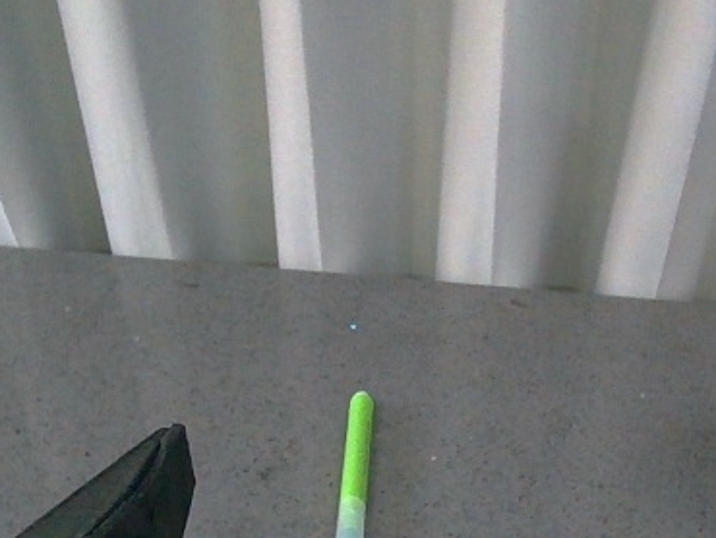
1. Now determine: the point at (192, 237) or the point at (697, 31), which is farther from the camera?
The point at (192, 237).
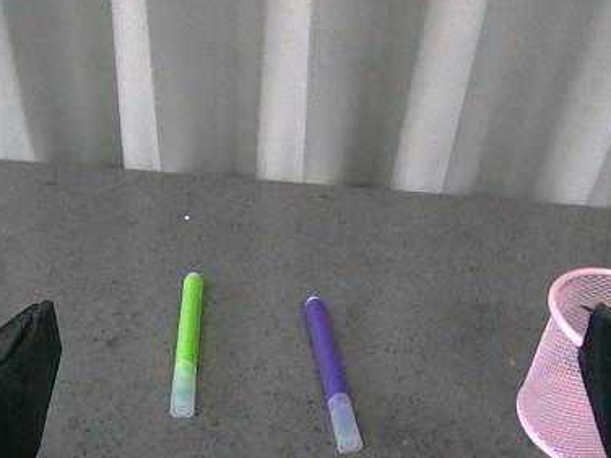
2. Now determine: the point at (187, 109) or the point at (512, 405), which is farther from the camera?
The point at (187, 109).
